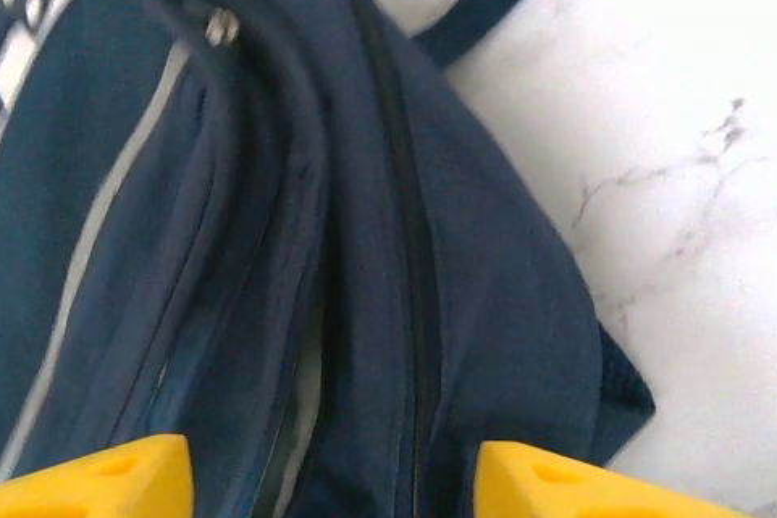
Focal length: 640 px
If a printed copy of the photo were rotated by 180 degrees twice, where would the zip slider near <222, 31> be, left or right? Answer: left
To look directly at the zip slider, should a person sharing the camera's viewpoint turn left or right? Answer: left
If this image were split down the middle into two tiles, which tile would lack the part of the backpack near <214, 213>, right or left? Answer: right
